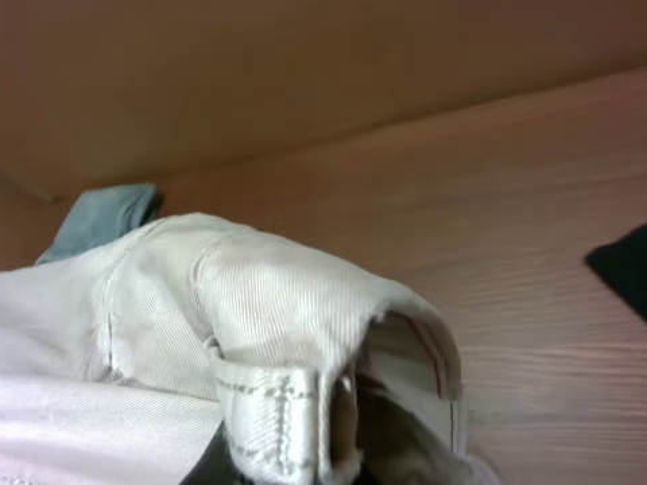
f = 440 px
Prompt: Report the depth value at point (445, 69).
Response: about 64.7 cm

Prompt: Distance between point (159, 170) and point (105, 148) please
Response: about 11.3 cm

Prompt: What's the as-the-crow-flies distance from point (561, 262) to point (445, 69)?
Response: about 31.0 cm

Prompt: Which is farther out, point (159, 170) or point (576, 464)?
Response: point (159, 170)

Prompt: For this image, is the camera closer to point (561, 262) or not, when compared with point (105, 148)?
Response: yes

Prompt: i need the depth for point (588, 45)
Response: about 61.2 cm

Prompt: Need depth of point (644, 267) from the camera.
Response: about 51.5 cm

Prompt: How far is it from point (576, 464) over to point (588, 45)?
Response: about 51.7 cm

